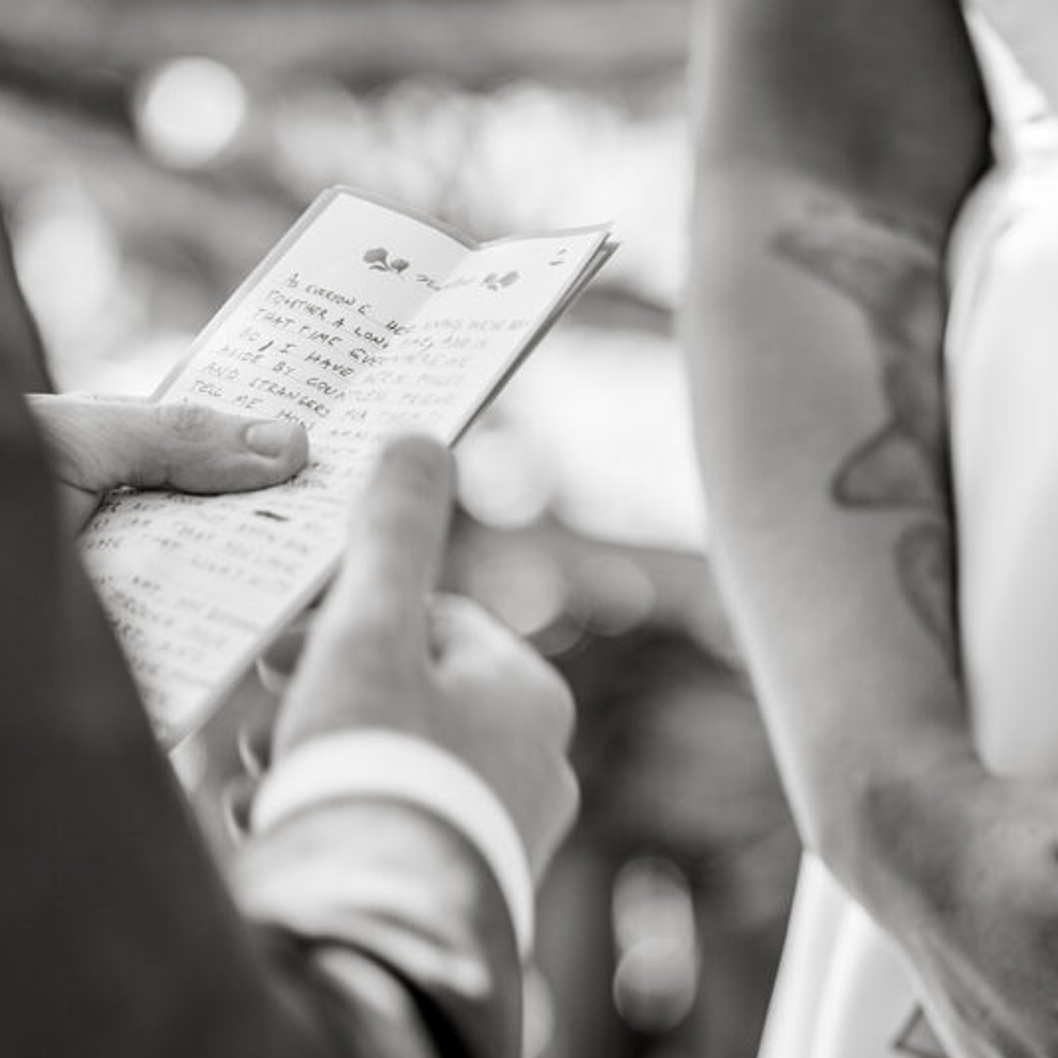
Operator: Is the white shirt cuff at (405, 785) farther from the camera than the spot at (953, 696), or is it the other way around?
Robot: the spot at (953, 696)
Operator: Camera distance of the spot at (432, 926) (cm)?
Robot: 77.4cm
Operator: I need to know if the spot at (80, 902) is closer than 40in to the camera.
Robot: yes
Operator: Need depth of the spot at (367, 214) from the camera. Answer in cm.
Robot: 112.6cm
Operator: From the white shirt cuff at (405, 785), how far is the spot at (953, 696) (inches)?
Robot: 17.0in
